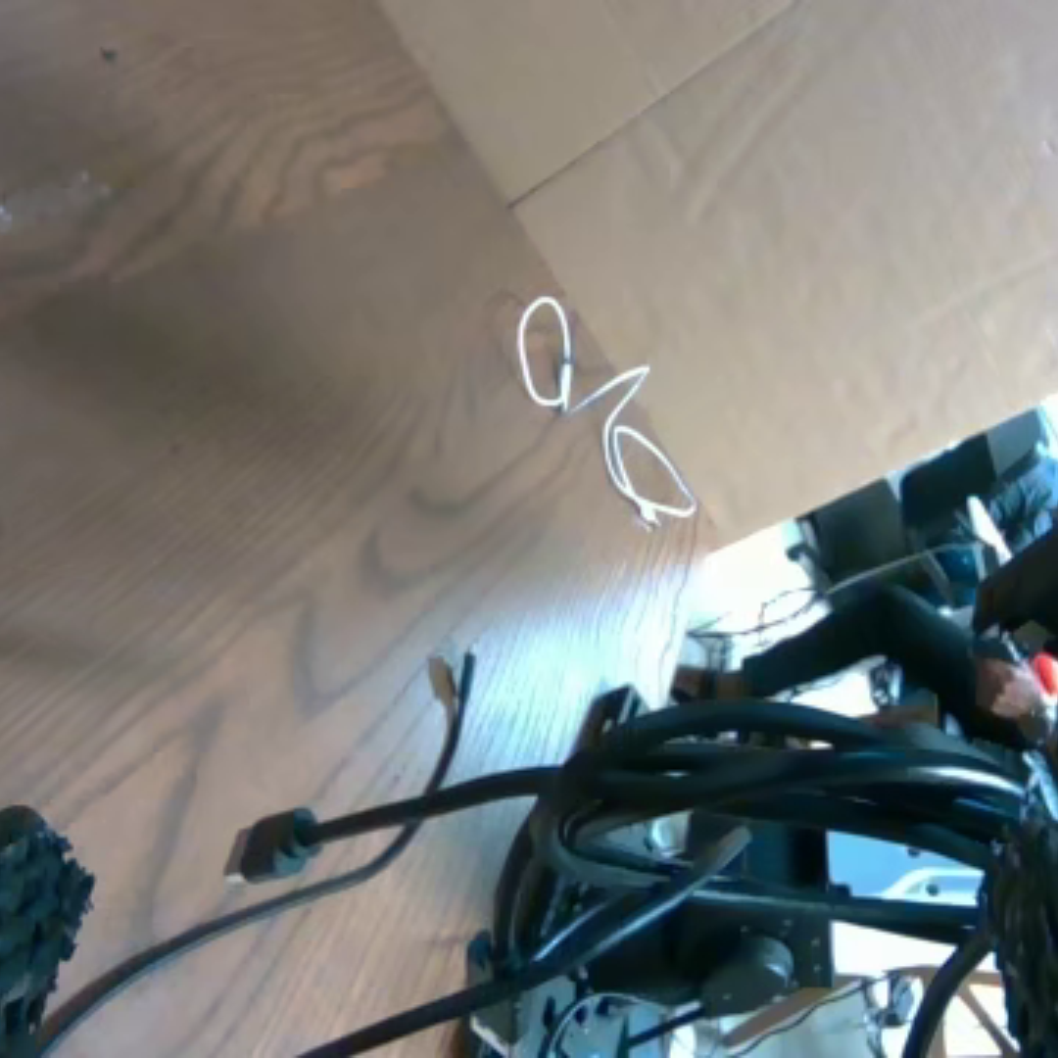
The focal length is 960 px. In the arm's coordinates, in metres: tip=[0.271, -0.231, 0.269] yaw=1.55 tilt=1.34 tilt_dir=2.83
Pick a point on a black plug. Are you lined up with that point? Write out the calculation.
Black plug: pixel (271, 853)
Spot straight below the gripper: left of the image
Offset right in the image ≈ 0.150 m
Offset up in the image ≈ 0.125 m
Image right, in the arm's axes = (cos(yaw), sin(yaw)) = (cos(1.55), sin(1.55)) = (0.021, 1.000)
Image up, in the arm's axes = (-sin(yaw), cos(yaw)) = (-1.000, 0.021)
Move = offset right · image right + offset up · image up = 0.150 · (0.021, 1.000) + 0.125 · (-1.000, 0.021) = (-0.122, 0.153) m
Goal = tip + move = (0.271, -0.231) + (-0.122, 0.153) = (0.149, -0.078) m
Distance to move = √((-0.122)² + 0.153²) = 0.196 m
Lined up (within 0.02 m)? 0.196 ≥ 0.02, so no
